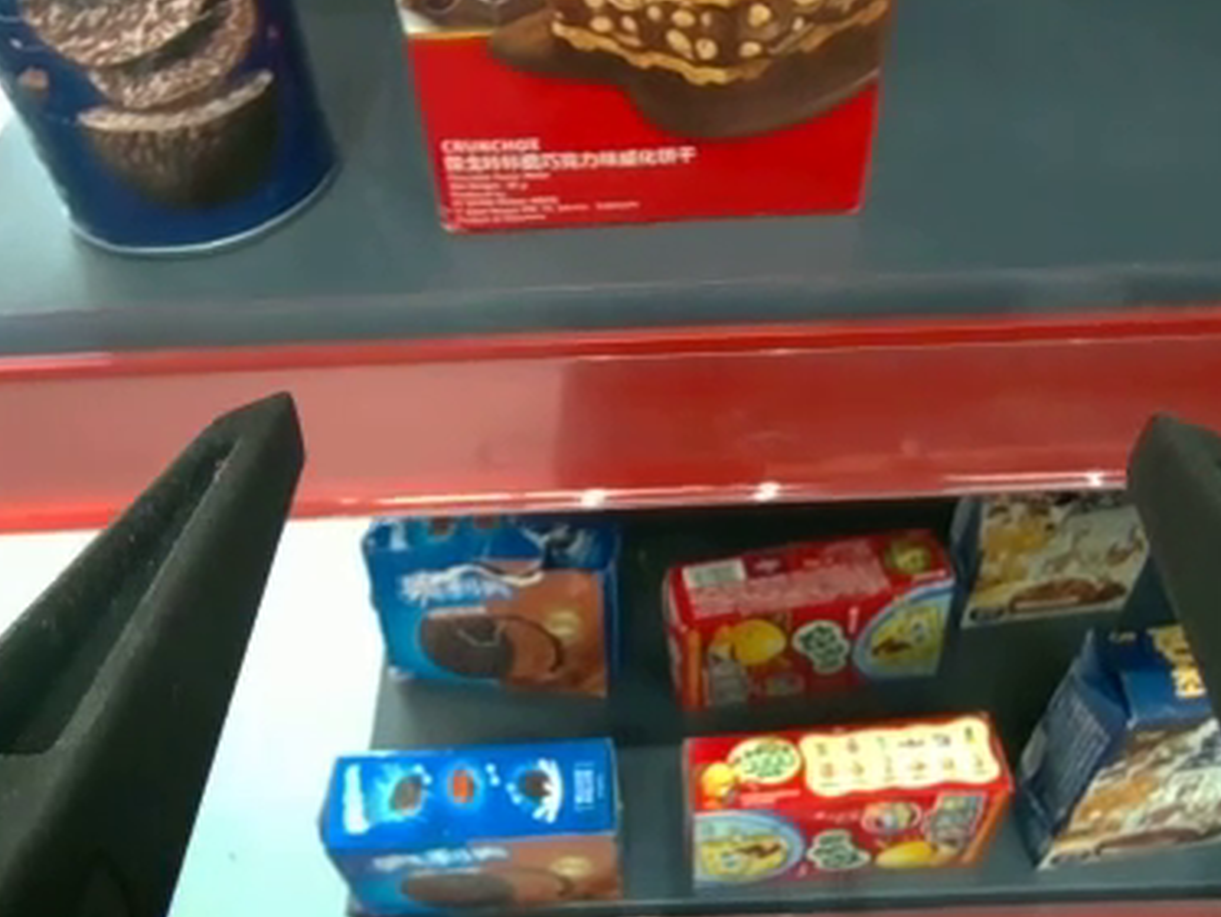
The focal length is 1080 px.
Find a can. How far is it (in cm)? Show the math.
Pixel: (125, 4)
Opposite edges: (4, 88), (293, 16)
Apparent size = √((293 - 4)² + (88 - 16)²) = 298 px
Physical size ≈ 6.2 cm
Distance = focal length · physical size / apparent size = 1080 · 6.2 / 298 = 22.5 cm
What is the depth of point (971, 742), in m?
0.51
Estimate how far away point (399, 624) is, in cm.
61.1
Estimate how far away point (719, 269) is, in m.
0.23
